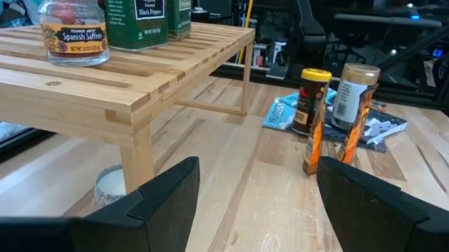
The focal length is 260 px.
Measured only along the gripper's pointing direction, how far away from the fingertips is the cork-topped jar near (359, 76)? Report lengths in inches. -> It's 13.9in.
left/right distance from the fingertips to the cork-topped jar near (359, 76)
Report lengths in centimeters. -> My estimate is 21.2cm to the right.
